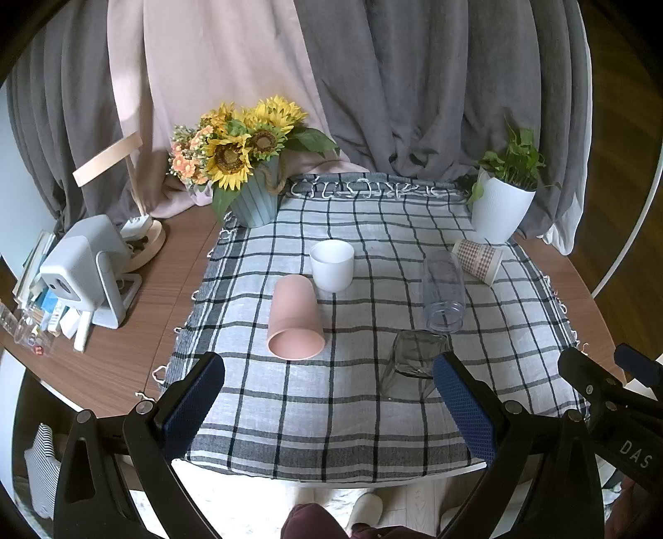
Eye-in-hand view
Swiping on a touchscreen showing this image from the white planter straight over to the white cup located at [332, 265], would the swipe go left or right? Left.
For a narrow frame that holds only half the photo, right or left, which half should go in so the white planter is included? Right.
